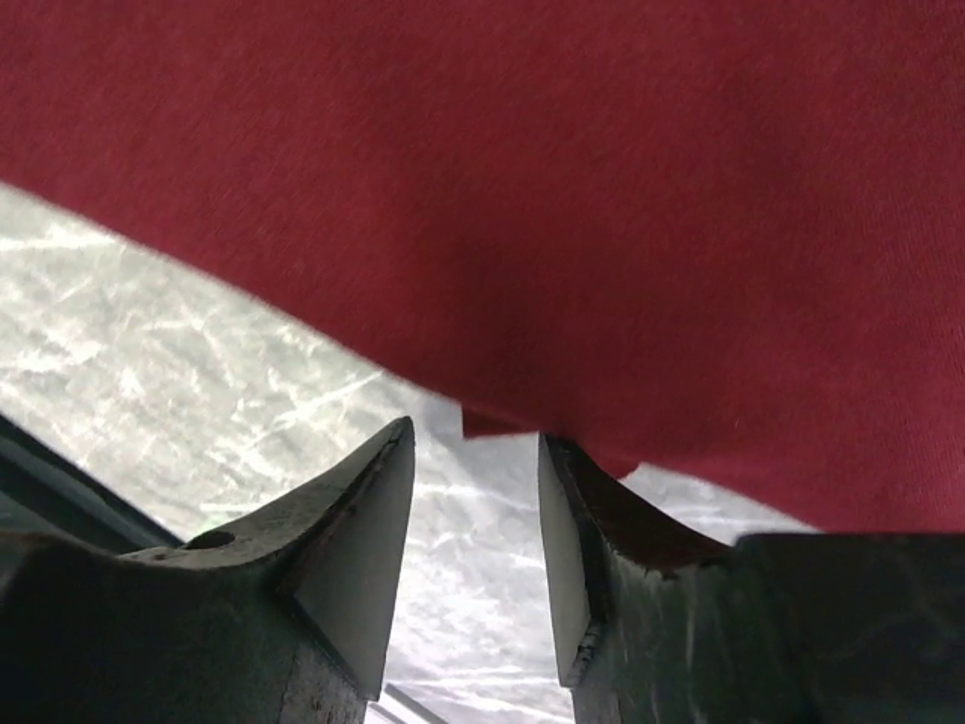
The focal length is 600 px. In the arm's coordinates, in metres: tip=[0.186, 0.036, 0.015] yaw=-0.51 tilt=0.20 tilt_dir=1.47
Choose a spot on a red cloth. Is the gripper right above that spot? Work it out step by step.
Red cloth: at (655, 230)
Going straight down, the gripper lands at: (474, 426)
Gap right in the picture ≈ 0.036 m
Gap up in the picture ≈ 0.057 m
Picture right, in the arm's axes = (cos(yaw), sin(yaw)) = (cos(-0.51), sin(-0.51)) = (0.873, -0.488)
Picture up, in the arm's axes = (-sin(yaw), cos(yaw)) = (0.488, 0.873)
Move = gap right · picture right + gap up · picture up = 0.036 · (0.873, -0.488) + 0.057 · (0.488, 0.873) = (0.059, 0.032) m
Goal = tip + move = (0.186, 0.036) + (0.059, 0.032) = (0.245, 0.068) m
Length of the move = √(0.059² + 0.032²) = 0.067 m
Lined up (within 0.02 m)? 0.067 ≥ 0.02, so no
